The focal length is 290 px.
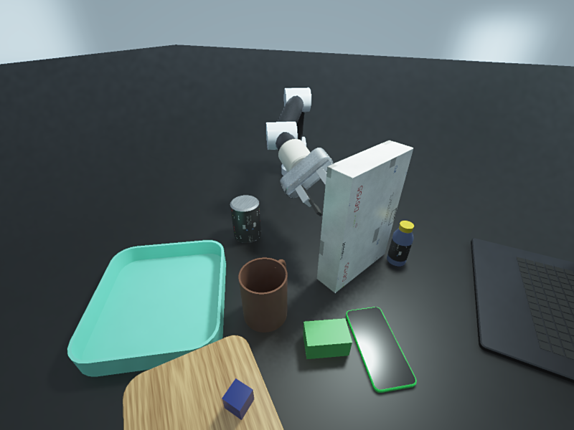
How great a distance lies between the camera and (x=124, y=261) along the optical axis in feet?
2.257

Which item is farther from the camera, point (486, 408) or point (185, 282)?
point (185, 282)

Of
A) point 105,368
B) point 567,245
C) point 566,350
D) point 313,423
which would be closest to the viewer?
point 313,423

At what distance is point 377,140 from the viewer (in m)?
1.392

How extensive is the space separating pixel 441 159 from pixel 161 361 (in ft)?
4.054

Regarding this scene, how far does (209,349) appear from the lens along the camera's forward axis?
0.408 metres

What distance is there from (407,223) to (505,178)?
704mm

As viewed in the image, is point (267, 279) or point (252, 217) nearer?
point (267, 279)

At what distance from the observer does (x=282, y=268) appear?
0.548 m

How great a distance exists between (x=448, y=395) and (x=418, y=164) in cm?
91.4

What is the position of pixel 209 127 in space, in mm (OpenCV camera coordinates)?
(-421, -475, 1548)

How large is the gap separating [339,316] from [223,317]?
0.774 feet

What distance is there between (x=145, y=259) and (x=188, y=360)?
0.394 m

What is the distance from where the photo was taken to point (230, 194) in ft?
3.197

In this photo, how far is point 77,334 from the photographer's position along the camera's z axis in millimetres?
506

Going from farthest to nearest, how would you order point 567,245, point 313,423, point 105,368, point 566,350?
point 567,245 > point 566,350 > point 105,368 > point 313,423

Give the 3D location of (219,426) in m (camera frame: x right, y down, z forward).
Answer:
(-0.078, 0.245, 0.333)

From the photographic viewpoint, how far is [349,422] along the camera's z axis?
43.3cm

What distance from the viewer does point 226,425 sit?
333 millimetres

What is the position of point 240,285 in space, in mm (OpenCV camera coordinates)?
(-82, 126, 509)

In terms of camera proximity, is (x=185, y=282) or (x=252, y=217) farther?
(x=252, y=217)

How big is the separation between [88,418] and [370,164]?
0.606 meters

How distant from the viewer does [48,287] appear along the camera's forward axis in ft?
2.107
